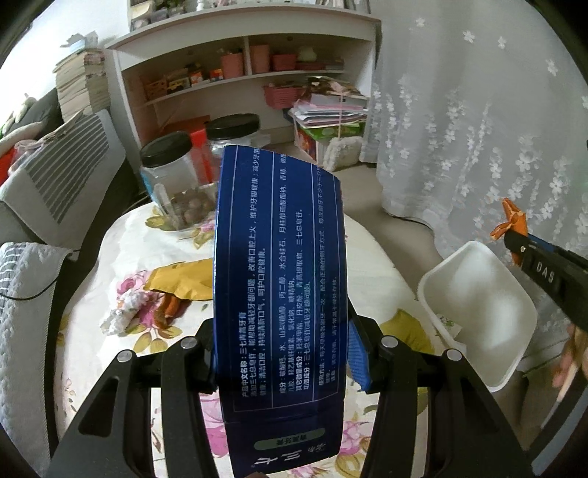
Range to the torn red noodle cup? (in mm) not in this picture
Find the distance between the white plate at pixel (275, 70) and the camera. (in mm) not in the image
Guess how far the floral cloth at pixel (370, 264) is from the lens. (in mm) 314
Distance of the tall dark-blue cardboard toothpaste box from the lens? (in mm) 78
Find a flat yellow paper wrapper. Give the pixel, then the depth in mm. (184, 279), 282 mm
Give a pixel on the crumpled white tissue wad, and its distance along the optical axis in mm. (122, 312), 243 mm
